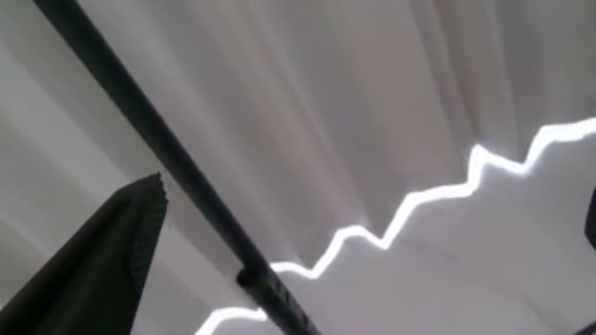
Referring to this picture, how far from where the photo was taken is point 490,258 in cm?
122.7

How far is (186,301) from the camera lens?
1.238 meters

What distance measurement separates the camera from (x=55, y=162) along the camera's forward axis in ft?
2.854

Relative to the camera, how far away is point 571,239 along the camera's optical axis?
46.75 inches

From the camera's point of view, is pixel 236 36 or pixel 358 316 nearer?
pixel 236 36

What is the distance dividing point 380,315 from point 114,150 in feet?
2.243

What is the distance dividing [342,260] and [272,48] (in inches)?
24.70

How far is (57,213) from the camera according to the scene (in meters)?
0.932

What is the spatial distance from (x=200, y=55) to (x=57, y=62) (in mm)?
193

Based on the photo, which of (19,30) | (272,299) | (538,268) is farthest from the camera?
(538,268)

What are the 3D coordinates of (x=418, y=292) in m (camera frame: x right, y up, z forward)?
(0.273, -0.285, 1.235)

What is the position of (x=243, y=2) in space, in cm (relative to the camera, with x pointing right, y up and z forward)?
(-7.5, 23.0, 80.9)

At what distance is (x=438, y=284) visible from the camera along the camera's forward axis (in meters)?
1.230

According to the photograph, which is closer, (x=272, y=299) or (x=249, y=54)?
(x=272, y=299)

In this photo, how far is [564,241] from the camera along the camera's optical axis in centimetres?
119.0

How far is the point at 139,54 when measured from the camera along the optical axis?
0.813 metres

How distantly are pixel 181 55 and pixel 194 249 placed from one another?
0.455 meters

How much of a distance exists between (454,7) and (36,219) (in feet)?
2.528

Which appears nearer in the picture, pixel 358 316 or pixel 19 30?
pixel 19 30

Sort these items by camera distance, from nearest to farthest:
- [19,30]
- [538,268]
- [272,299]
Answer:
[272,299]
[19,30]
[538,268]

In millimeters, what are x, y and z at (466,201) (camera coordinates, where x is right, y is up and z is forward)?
(404, -84, 1313)

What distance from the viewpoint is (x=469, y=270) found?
4.024 ft

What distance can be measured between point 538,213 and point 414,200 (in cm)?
28.4
